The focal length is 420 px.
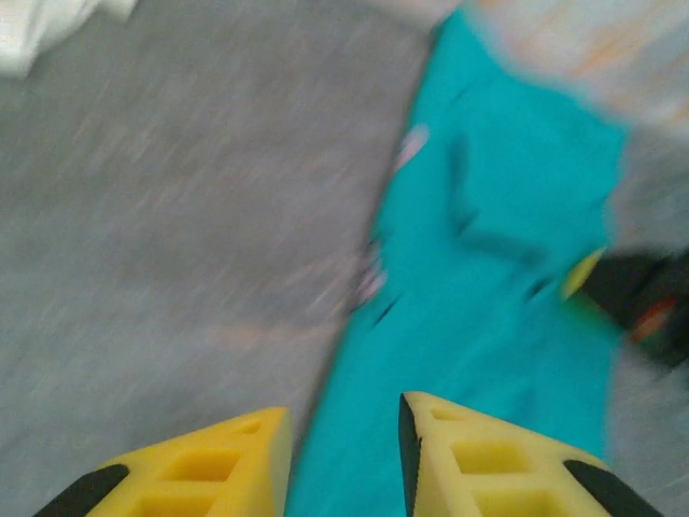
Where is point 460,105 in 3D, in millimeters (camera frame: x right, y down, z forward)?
(96, -123, 335)

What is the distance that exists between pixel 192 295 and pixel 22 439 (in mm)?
95

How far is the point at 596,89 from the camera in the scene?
448mm

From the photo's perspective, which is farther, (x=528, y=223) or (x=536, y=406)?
(x=528, y=223)

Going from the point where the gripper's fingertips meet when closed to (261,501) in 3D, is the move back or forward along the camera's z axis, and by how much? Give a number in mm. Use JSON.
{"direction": "back", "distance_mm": 29}

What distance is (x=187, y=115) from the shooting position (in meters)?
0.26

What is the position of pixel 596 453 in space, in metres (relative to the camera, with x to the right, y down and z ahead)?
(0.179, 0.135, 0.291)

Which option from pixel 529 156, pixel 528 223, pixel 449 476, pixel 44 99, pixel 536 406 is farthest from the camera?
pixel 529 156

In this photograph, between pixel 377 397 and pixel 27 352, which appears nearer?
pixel 27 352

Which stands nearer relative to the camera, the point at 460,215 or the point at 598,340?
the point at 460,215

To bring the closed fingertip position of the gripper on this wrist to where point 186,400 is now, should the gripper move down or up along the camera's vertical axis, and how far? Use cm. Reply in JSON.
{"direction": "down", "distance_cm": 3.6}

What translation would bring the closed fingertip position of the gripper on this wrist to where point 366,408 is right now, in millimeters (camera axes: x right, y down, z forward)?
(14, 49, 145)

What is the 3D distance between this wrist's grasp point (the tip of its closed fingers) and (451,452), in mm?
31

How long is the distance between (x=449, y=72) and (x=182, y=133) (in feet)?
0.71

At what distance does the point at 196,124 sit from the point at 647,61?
1.484 ft

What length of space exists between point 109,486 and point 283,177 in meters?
0.23

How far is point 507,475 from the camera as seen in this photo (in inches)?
2.36

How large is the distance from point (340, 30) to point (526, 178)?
0.611 feet

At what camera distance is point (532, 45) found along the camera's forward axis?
0.42 metres

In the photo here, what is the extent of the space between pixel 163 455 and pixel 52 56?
0.27 meters

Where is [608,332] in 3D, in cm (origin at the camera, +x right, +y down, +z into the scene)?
(21.3, 5.7, 33.1)

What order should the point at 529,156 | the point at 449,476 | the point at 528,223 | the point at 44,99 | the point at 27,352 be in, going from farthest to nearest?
the point at 529,156
the point at 528,223
the point at 44,99
the point at 27,352
the point at 449,476

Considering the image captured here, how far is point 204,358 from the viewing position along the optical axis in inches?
8.68

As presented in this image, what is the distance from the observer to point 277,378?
0.757 feet

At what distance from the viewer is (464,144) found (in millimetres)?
315

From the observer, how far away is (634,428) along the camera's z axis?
0.31 metres

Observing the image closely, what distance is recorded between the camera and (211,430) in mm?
77
